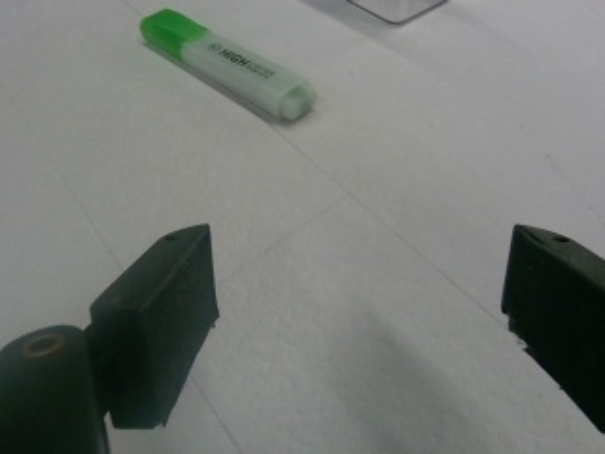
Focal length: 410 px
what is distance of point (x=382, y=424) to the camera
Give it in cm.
12.7 centimeters.
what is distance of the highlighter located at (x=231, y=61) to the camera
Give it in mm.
About 214 millimeters from the camera.
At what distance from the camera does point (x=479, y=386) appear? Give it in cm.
I'd estimate 13.2 centimeters.
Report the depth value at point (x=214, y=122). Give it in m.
0.208 meters from the camera.
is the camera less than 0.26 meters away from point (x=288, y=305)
Yes
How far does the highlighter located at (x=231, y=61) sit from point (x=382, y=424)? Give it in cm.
Just about 18.2 centimeters.
